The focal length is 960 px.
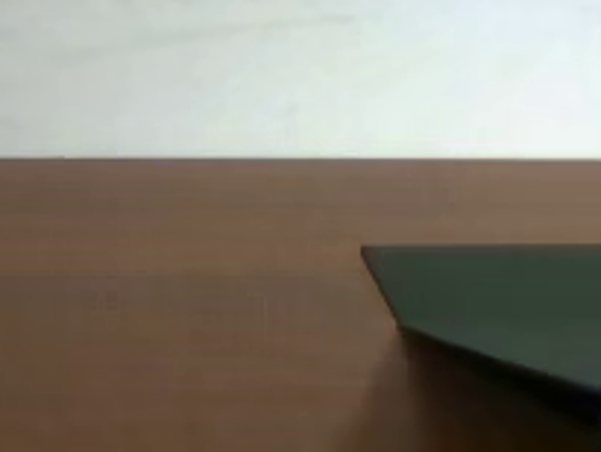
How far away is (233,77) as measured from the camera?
0.625m

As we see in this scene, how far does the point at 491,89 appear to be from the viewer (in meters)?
0.666

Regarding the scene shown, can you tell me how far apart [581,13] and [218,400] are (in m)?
0.386

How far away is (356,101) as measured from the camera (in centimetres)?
65.1

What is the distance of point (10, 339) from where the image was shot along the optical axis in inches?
17.25

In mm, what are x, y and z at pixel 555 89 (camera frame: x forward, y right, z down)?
(676, 168, -91)

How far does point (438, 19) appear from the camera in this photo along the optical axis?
63.5cm

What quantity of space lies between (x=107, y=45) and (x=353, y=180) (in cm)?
18.2

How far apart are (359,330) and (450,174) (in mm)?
216

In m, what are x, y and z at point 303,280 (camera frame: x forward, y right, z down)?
(0.516, 0.000, 0.030)

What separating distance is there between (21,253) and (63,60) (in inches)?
5.76

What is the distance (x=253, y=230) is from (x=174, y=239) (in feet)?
0.157

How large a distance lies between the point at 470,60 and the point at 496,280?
180 mm

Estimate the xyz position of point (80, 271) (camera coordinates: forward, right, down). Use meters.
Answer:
(0.499, -0.118, 0.024)

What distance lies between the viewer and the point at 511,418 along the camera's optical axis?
427 millimetres

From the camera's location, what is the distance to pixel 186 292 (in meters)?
0.492

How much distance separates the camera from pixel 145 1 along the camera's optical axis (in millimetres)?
590

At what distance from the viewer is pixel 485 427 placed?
420mm
